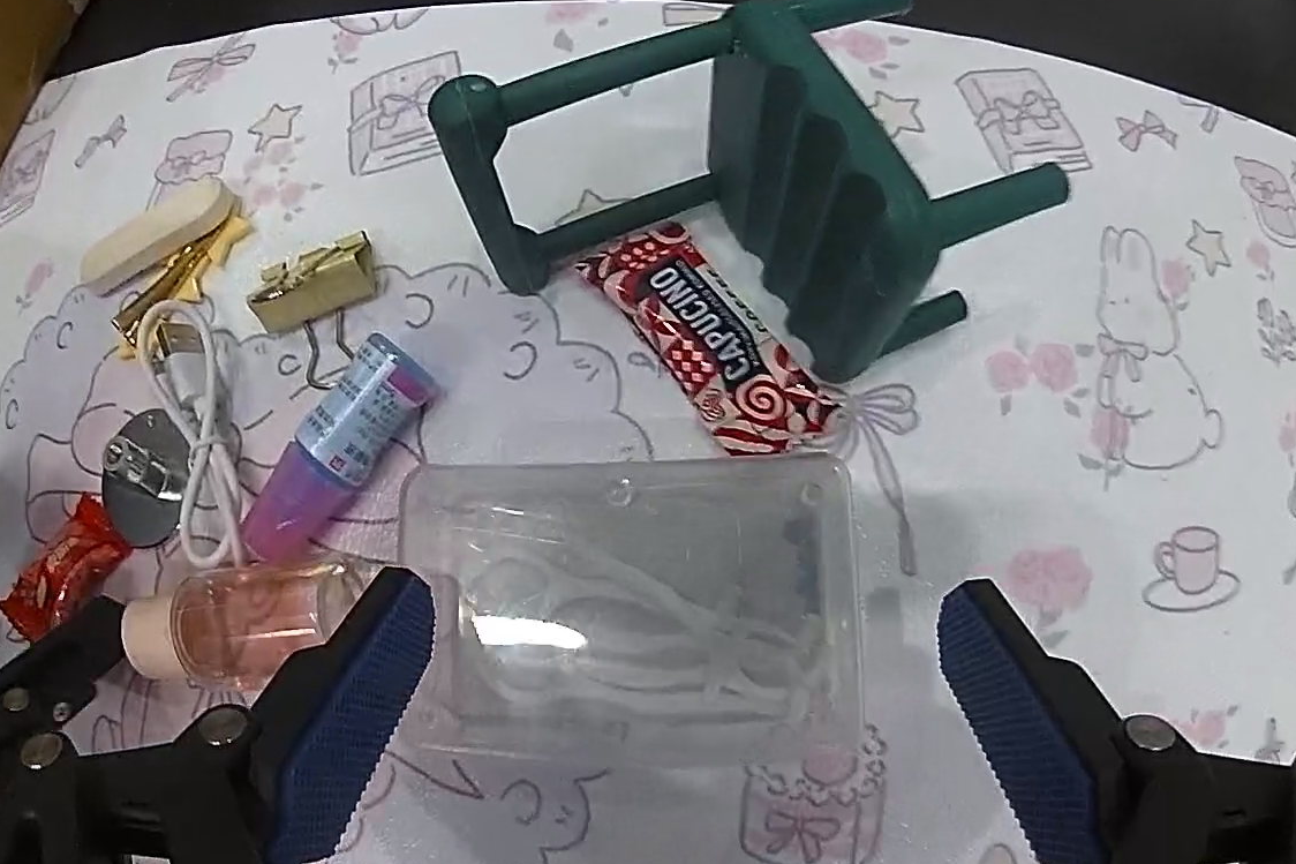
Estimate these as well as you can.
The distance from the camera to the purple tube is 141 millimetres.
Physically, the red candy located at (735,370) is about 62 millimetres in length.
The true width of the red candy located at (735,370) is 22 millimetres.
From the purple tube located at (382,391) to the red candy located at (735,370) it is 76 millimetres.
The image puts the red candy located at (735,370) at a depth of 153 millimetres.
